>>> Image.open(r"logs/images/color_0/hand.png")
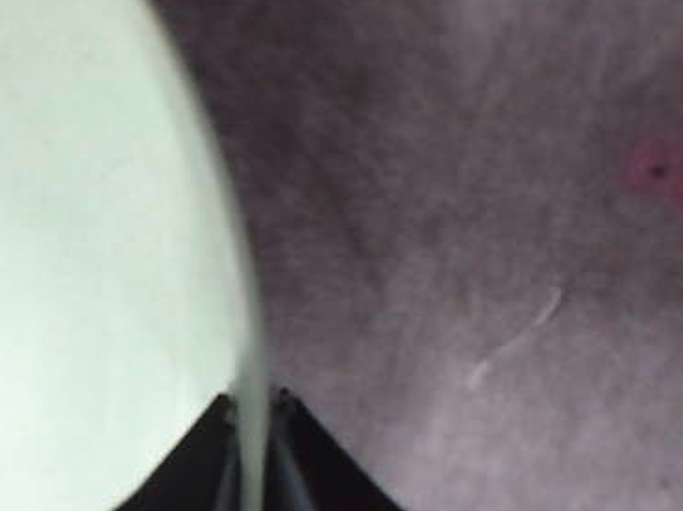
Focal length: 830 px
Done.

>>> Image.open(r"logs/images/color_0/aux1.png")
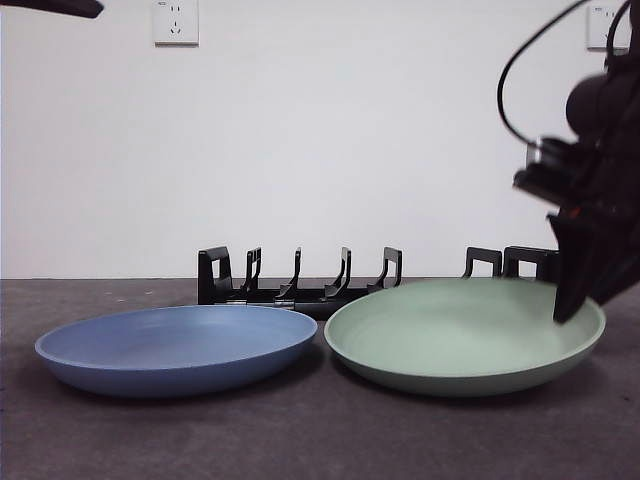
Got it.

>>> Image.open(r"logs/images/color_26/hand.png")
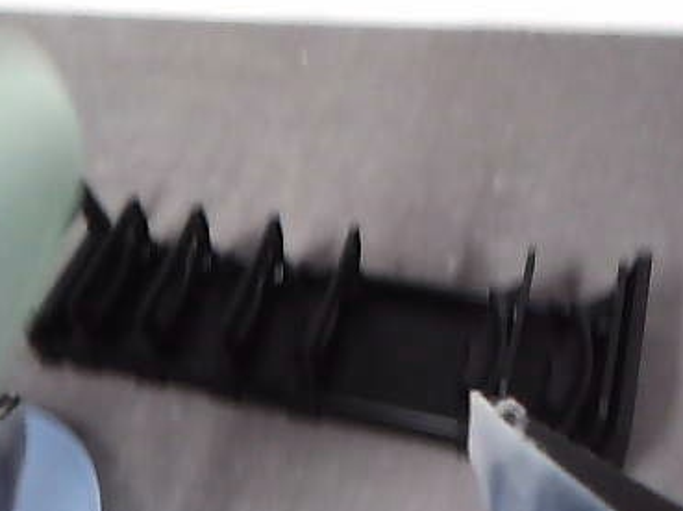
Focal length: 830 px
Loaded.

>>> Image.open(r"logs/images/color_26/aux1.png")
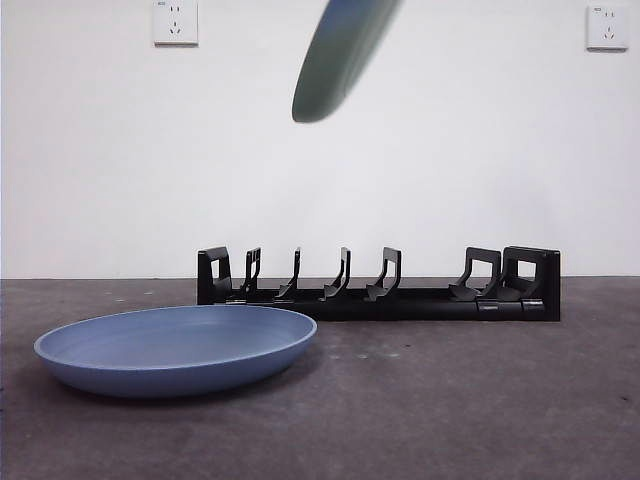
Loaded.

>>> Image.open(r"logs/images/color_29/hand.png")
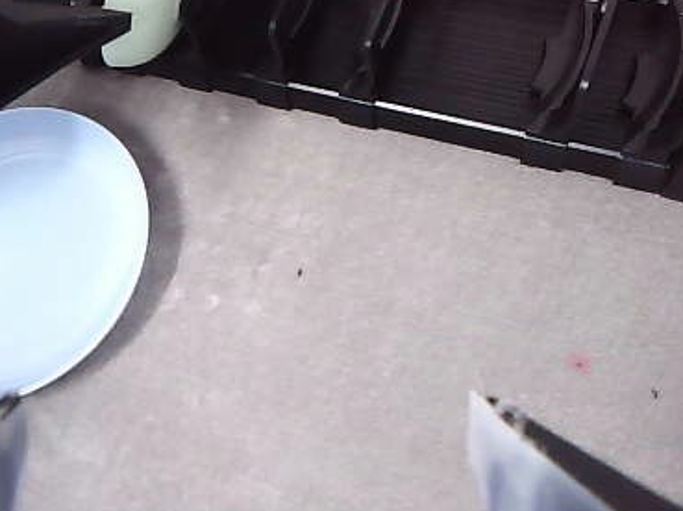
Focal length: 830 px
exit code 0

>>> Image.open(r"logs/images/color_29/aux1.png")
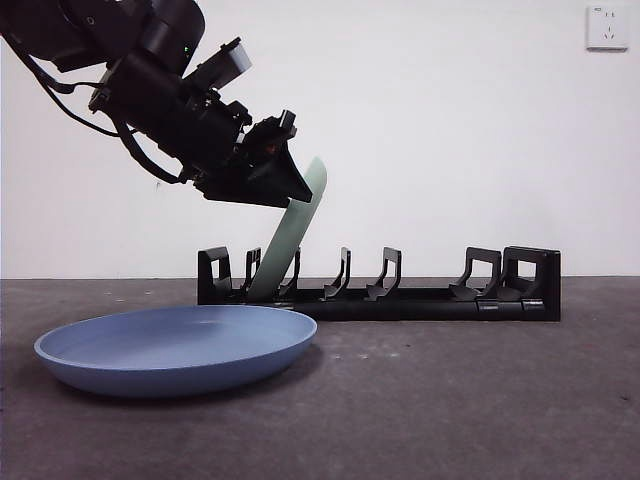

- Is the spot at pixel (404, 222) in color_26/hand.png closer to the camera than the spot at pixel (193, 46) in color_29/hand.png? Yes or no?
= no
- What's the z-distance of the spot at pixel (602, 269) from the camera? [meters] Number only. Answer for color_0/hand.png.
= 0.145
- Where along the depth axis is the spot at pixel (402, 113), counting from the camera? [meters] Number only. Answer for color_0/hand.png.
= 0.147
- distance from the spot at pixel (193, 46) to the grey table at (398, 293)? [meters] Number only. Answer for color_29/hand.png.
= 0.203
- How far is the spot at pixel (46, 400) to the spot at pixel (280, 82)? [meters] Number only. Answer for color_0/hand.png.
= 0.079
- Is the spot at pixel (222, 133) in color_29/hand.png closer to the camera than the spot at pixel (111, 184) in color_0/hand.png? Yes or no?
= no
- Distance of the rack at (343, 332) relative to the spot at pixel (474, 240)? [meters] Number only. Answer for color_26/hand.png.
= 0.123
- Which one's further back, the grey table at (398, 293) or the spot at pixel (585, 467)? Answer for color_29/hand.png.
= grey table at (398, 293)
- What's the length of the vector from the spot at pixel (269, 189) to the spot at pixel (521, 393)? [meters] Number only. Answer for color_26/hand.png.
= 0.267
